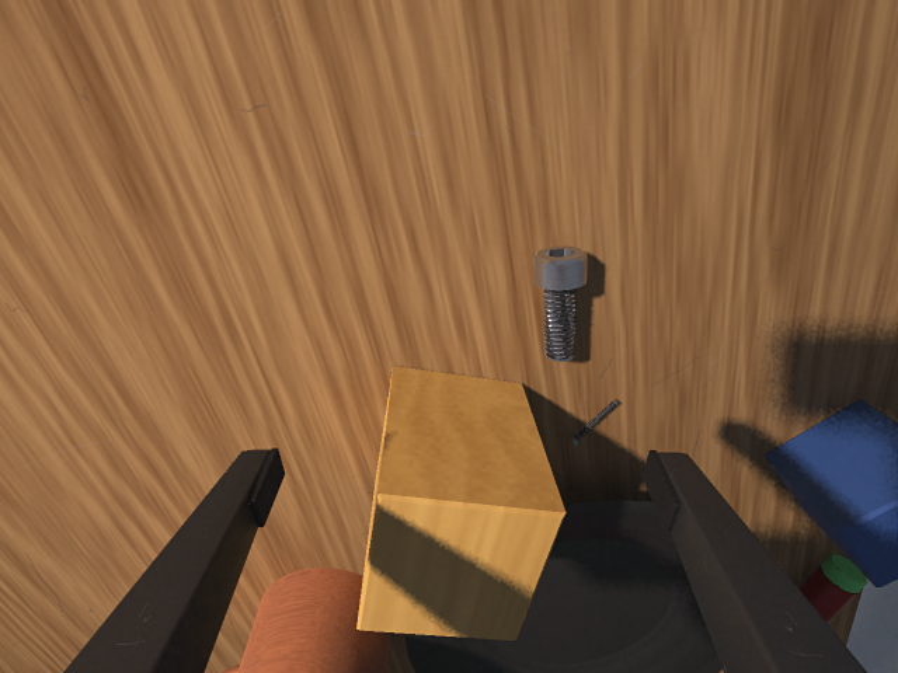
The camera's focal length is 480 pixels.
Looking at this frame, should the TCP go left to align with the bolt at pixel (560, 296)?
No.

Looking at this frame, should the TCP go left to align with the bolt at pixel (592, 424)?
No.

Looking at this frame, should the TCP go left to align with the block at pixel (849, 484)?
No.

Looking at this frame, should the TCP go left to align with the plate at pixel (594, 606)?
No.

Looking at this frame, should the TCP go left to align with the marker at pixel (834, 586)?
No.

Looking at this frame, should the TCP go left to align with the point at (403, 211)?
Yes.

